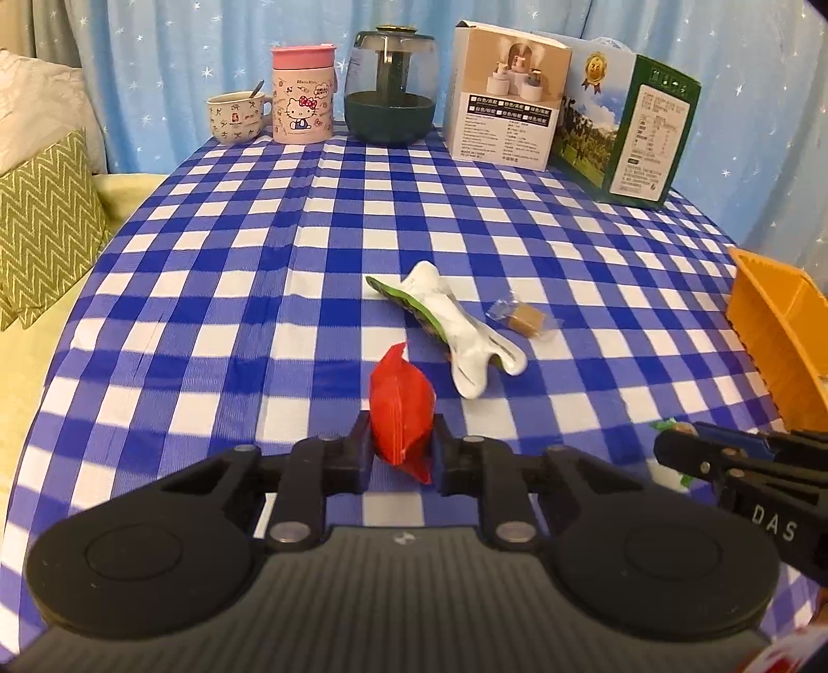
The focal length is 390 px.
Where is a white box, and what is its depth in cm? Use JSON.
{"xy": [504, 123], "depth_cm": 42.9}
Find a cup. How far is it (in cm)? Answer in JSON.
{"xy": [236, 117], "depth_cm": 43.6}
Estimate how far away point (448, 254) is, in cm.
30.6
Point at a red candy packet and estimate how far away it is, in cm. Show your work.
Position in the image: (401, 408)
Edge pixels: (369, 413), (434, 413)
Size in pixels = 434 - 369 = 65 px
Physical size ≈ 2.3 cm
Depth = focal length · physical size / size in pixels = 390 · 2.3 / 65 = 13.8 cm
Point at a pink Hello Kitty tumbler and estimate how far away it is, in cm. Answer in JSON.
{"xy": [303, 96], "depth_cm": 42.6}
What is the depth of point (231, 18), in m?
0.575
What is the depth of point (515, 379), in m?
0.228
